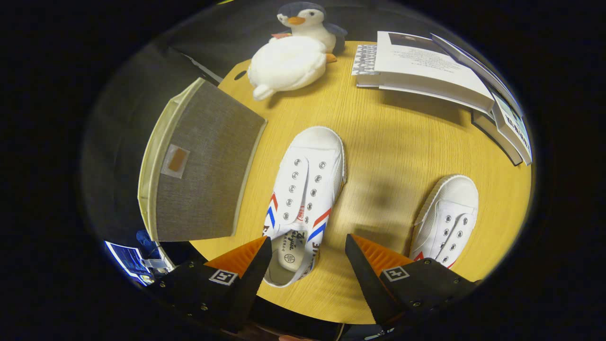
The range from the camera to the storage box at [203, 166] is 18.4 cm.
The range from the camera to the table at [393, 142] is 19.3 cm.
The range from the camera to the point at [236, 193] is 25.3 cm.
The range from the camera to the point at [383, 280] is 6.3 cm.
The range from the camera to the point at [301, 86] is 23.8 cm.
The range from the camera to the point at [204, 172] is 18.7 cm.
